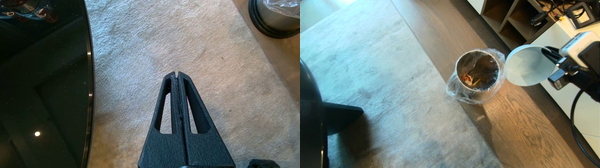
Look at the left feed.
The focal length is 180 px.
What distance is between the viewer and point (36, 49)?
0.726ft

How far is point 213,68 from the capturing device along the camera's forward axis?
0.642 metres

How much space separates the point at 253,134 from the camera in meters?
0.619

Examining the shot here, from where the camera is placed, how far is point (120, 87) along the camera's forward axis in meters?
0.650

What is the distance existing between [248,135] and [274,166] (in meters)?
0.126

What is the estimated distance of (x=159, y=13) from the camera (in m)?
0.664

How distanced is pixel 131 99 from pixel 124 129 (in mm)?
108

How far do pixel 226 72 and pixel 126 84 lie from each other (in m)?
0.357

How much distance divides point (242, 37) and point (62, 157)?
665mm

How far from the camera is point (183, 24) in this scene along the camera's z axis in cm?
65.8

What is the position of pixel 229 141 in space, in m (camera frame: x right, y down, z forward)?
(0.281, 0.204, 0.620)

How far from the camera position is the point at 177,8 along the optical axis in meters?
0.663

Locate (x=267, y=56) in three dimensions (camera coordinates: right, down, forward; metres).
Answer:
(0.426, -0.099, 0.638)

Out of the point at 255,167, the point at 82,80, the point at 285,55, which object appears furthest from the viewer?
the point at 285,55

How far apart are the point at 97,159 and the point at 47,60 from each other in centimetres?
51.4

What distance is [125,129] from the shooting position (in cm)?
63.9

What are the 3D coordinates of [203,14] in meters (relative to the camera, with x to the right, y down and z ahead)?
(0.194, -0.252, 0.658)

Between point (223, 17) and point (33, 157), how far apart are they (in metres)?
0.680

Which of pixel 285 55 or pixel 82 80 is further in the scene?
pixel 285 55

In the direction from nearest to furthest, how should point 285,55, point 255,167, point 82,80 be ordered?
1. point 82,80
2. point 255,167
3. point 285,55

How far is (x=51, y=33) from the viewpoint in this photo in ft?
0.720

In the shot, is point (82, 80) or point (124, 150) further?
point (124, 150)

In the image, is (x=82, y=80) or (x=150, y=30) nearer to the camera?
(x=82, y=80)
